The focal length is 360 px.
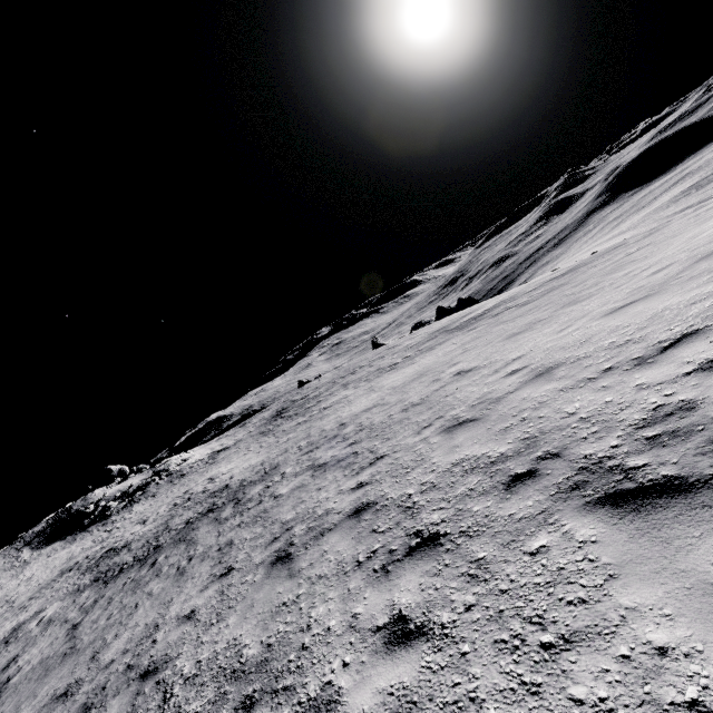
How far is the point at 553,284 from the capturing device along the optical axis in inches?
666

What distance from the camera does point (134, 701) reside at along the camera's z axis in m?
5.29

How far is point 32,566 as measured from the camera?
3519 cm

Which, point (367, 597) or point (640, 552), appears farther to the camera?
point (367, 597)

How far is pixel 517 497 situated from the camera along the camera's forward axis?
12.4 feet

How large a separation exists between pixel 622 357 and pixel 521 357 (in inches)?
130

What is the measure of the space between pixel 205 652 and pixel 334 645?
297 centimetres

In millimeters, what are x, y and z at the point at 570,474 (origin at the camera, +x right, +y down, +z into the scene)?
(2141, 1173, 3559)

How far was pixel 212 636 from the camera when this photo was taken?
5.56 meters

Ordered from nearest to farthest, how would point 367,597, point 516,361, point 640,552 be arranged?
point 640,552 < point 367,597 < point 516,361

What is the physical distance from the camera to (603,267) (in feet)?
44.3

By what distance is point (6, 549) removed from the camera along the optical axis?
42188 millimetres

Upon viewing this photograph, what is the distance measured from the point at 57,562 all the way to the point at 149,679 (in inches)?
1487

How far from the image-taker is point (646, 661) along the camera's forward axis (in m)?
1.83

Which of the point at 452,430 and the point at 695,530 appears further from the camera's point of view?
the point at 452,430

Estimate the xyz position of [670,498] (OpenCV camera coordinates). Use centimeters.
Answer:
(228, 103, 259)

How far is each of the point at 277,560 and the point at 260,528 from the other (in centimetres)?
300

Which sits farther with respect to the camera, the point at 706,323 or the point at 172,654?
the point at 172,654

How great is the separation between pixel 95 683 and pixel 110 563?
15892mm

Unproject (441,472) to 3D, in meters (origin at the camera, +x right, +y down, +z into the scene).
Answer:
(1.29, 1.77, 5.41)

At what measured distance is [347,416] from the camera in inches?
658

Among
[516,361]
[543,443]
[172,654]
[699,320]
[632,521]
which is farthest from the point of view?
[516,361]

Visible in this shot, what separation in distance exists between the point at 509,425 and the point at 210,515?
14.5 metres
